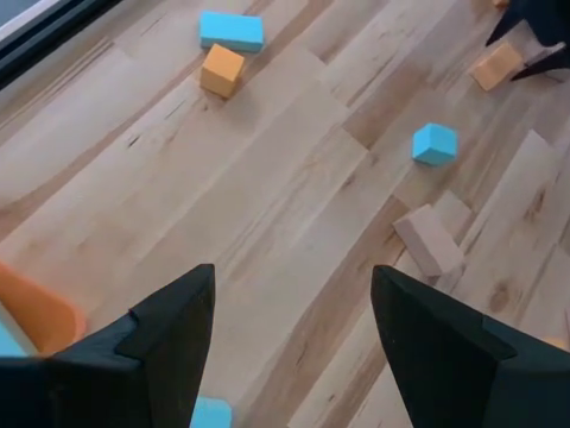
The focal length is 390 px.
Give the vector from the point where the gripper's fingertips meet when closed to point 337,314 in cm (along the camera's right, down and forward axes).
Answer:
(4.3, 7.0, 23.8)

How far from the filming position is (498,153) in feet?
1.46

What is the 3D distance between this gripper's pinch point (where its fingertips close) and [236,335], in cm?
22.9

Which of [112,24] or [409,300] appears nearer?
[409,300]

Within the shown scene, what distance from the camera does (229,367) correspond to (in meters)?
0.31

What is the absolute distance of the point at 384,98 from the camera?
419 mm

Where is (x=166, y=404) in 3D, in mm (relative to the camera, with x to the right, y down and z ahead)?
(-21, 33, 65)

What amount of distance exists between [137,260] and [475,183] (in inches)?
13.95

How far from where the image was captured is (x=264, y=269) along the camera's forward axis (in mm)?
339

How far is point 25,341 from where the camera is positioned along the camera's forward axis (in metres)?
0.26

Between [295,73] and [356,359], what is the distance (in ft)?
0.93

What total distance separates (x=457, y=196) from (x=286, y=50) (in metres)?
0.24

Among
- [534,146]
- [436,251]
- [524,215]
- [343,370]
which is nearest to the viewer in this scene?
[343,370]

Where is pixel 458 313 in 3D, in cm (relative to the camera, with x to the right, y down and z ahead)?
(3.5, 2.0, 7.9)

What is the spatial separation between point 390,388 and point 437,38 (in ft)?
1.27

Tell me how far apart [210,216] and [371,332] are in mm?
179

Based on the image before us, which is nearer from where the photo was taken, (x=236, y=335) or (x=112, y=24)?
(x=236, y=335)

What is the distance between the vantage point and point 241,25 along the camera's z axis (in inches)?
14.68

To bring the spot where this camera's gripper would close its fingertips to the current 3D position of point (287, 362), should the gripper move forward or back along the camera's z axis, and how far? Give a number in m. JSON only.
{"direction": "forward", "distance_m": 0.216}

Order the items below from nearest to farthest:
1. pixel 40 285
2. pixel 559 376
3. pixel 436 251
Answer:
1. pixel 559 376
2. pixel 40 285
3. pixel 436 251

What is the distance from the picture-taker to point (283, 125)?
37.8 centimetres

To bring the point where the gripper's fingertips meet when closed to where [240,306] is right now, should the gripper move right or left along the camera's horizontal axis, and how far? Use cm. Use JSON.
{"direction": "left", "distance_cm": 4.3}

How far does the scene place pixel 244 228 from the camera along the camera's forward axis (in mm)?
342

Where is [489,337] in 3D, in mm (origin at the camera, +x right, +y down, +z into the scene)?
(36, 22, 69)

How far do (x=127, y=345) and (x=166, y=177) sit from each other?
11.38 inches

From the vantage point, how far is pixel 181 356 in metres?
0.07

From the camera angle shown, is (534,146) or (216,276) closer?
(216,276)
